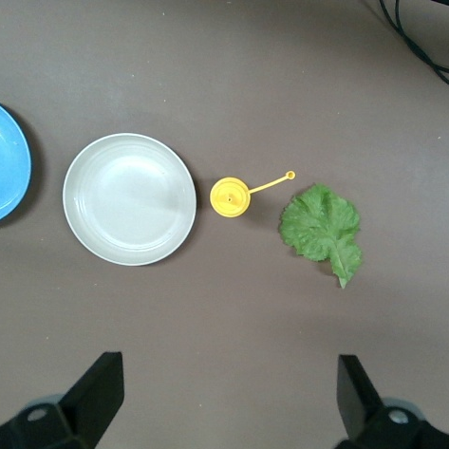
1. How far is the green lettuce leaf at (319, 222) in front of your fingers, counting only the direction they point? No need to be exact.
Approx. 42 centimeters.
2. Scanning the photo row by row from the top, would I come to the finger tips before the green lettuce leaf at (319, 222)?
No.
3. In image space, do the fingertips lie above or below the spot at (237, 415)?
Above.
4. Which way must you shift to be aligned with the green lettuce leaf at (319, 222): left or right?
Right.
